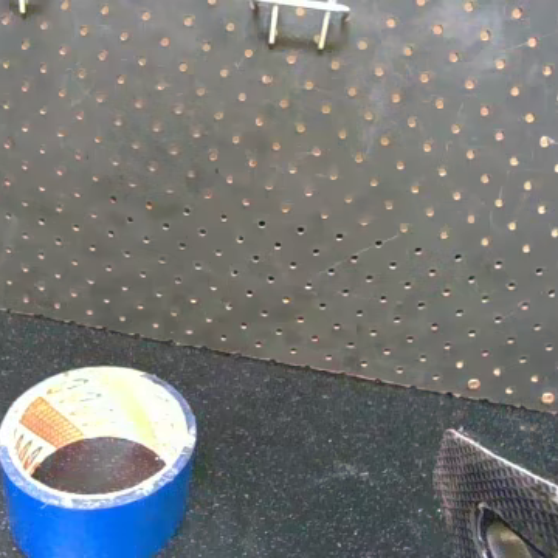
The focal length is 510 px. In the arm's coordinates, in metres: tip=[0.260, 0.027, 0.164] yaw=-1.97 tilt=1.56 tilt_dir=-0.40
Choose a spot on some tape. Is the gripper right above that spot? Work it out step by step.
Tape: at (96, 464)
Going straight down, the gripper lands: below the picture
Offset right in the picture ≈ -0.045 m
Offset up in the picture ≈ 0.121 m
Picture right, in the arm's axes = (cos(yaw), sin(yaw)) = (cos(-1.97), sin(-1.97)) = (-0.389, -0.921)
Picture up, in the arm's axes = (-sin(yaw), cos(yaw)) = (0.921, -0.389)
Move = offset right × picture right + offset up × picture up = -0.045 × (-0.389, -0.921) + 0.121 × (0.921, -0.389) = (0.129, -0.006) m
New position = tip + move = (0.260, 0.027) + (0.129, -0.006) = (0.389, 0.021) m
Distance to move = √(0.129² + (-0.006)²) = 0.129 m
Lined up (within 0.02 m)? 0.129 ≥ 0.02, so no
